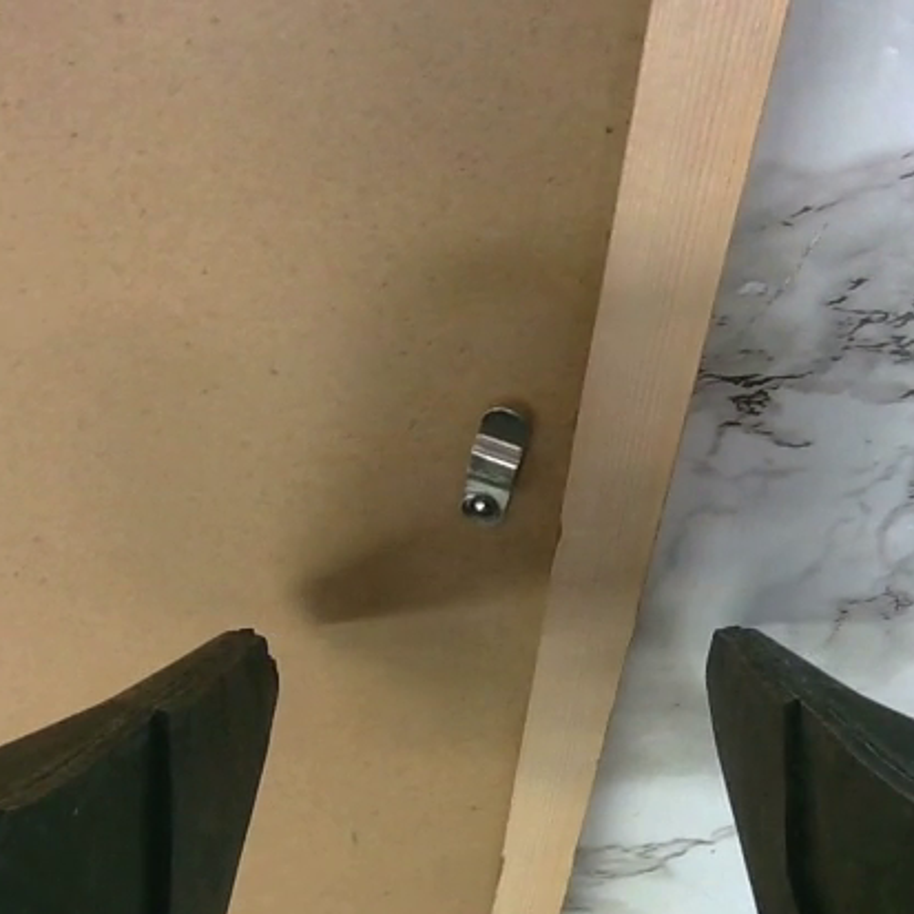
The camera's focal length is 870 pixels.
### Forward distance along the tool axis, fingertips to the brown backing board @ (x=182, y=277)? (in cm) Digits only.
3.9

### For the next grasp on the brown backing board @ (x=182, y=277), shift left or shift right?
left

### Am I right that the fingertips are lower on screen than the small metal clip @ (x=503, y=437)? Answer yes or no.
Yes.

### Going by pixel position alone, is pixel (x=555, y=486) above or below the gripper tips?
Above.

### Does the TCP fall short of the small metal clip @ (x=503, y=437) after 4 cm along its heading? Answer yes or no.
No.

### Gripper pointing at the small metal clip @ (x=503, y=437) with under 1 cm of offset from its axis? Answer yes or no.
No.

